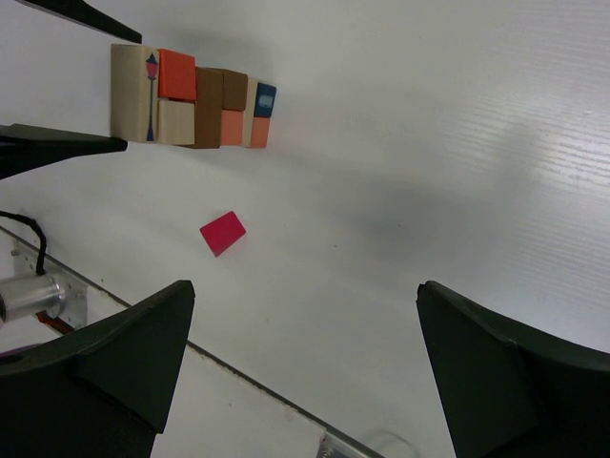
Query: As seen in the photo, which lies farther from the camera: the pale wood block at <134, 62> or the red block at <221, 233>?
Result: the red block
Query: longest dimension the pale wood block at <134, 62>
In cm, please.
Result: I'd put the pale wood block at <134, 62> at 5.8 centimetres.
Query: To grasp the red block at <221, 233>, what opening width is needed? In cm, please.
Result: Probably around 4.0 centimetres.
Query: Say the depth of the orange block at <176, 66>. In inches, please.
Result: Estimated at 9.9 inches.
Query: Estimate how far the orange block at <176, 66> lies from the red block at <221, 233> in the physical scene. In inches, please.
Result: roughly 7.4 inches
